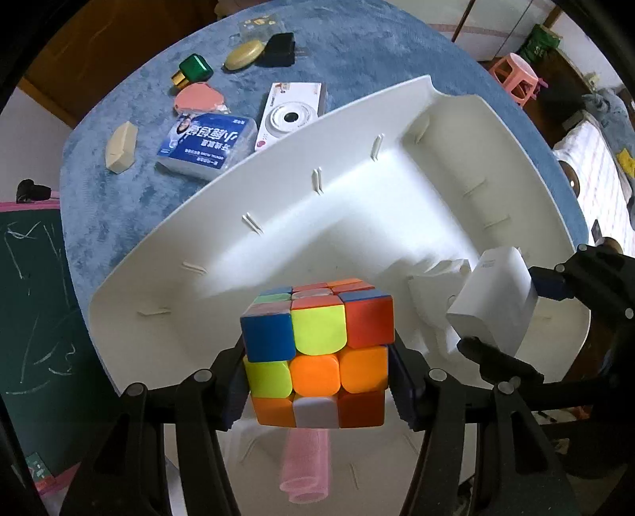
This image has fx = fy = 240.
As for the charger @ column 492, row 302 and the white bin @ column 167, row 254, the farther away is the white bin.
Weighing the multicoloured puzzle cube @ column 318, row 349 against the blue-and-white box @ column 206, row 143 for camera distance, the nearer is the multicoloured puzzle cube.
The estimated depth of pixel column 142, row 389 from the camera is 62 millimetres.
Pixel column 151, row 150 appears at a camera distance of 204 millimetres.
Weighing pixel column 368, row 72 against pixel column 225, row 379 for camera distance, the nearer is pixel column 225, row 379.
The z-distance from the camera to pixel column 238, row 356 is 89 millimetres.
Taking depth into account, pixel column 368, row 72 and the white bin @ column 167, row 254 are 276 millimetres apart.
